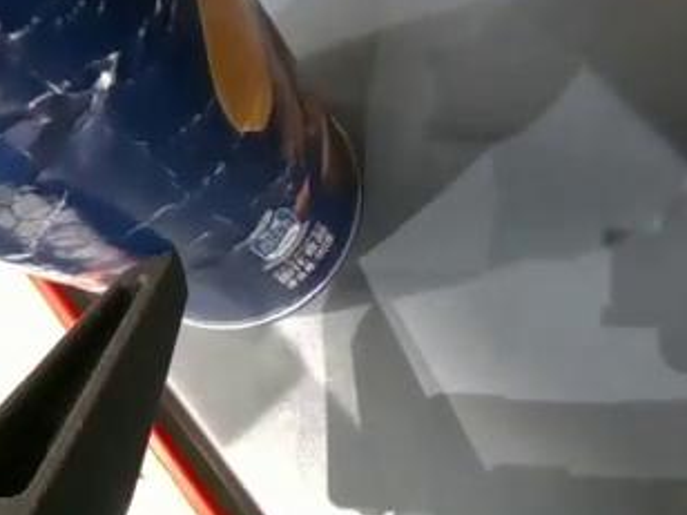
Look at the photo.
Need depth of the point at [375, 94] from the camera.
~215 mm
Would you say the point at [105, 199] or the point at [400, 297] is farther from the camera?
the point at [400, 297]
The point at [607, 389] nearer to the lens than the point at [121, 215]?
no
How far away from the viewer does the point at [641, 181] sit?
~192 mm
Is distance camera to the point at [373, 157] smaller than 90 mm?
no
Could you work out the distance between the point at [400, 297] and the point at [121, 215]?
~93 mm
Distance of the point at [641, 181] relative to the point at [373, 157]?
~74 mm
